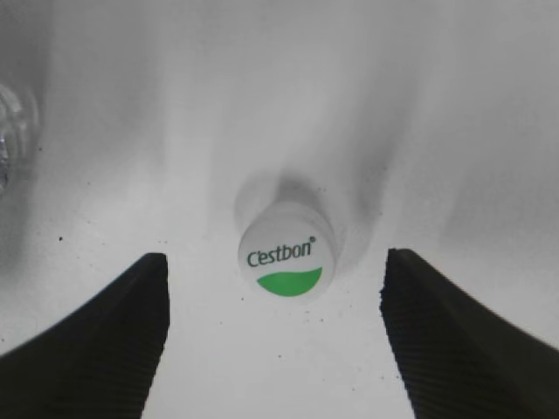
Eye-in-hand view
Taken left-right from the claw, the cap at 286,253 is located 0.003m right.
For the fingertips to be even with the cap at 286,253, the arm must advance 0.010m.
